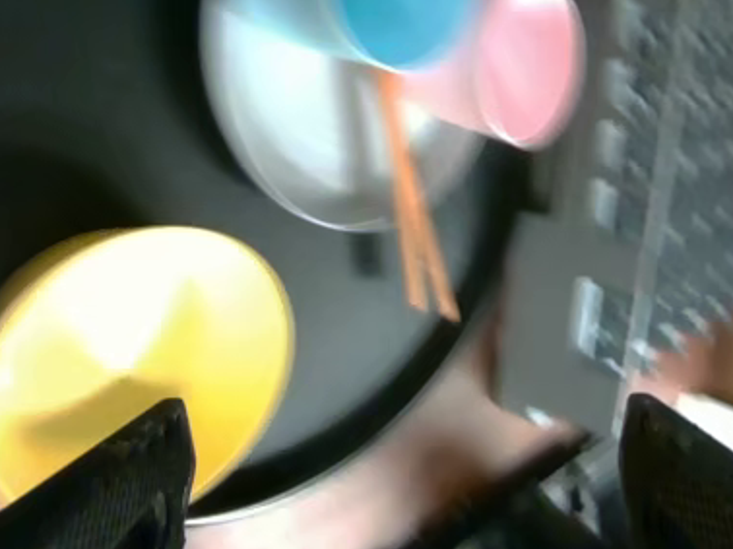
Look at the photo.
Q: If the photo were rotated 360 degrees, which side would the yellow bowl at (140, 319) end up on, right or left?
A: left
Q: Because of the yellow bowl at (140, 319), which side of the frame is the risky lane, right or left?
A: left
